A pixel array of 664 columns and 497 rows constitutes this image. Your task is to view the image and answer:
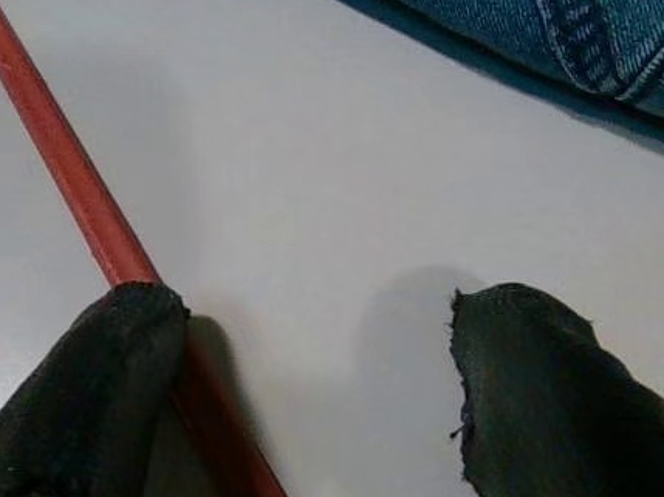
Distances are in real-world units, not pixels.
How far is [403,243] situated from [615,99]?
61 mm

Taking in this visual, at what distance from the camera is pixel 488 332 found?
0.092 meters

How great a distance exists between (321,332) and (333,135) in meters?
0.046

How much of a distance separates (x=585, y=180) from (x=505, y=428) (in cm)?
6.5

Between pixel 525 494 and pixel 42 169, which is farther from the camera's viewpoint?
pixel 42 169

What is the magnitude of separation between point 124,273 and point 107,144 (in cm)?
3.2

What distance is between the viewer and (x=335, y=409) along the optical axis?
10.1cm

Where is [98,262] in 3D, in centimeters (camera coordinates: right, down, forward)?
(-4.5, 0.3, 11.4)

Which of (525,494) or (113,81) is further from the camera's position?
(113,81)

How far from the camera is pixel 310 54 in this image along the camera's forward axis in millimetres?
145

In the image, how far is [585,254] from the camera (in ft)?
0.395

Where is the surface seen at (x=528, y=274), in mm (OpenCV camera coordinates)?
(36, 5, 117)

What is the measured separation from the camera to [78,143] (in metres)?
0.126

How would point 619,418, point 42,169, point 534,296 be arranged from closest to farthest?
point 619,418
point 534,296
point 42,169

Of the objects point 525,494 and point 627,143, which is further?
point 627,143

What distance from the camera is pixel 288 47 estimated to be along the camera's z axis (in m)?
0.146

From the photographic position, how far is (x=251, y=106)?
136 millimetres

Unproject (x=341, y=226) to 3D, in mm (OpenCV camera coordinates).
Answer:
(2, -4, 121)

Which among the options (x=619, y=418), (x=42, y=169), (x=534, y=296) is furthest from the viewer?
(x=42, y=169)

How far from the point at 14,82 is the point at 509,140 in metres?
0.111

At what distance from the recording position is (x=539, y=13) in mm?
126

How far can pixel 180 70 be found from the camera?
0.141 m

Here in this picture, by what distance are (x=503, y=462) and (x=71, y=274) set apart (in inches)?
3.15
